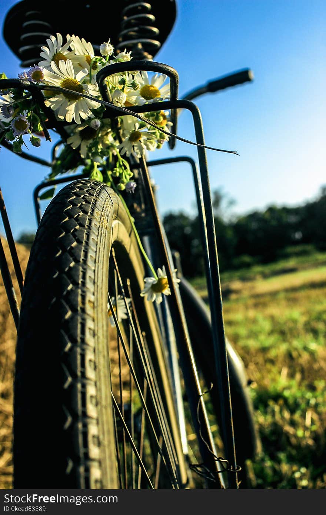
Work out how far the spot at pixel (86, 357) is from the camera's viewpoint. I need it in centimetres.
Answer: 35.2 centimetres
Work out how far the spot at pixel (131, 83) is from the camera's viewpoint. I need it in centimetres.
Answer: 47.4 centimetres
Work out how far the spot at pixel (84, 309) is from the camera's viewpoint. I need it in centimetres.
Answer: 36.9 centimetres
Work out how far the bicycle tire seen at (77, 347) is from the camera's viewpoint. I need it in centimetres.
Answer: 35.2 centimetres
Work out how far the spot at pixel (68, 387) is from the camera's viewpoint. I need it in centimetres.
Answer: 33.9 centimetres
